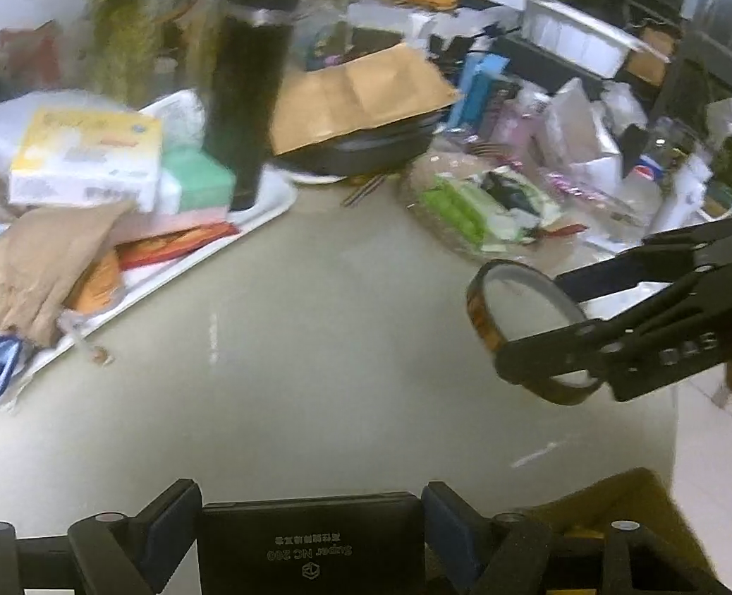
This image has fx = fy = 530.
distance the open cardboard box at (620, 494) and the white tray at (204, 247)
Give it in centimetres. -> The distance is about 36.3 centimeters.
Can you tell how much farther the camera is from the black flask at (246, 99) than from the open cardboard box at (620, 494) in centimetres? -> It's 15.3 centimeters deeper.
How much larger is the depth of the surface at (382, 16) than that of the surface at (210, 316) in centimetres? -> Close to 34.5 centimeters.
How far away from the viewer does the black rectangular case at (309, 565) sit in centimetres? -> Somewhere near 13.3 centimeters.
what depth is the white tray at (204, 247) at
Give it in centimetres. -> About 42.1 centimeters.
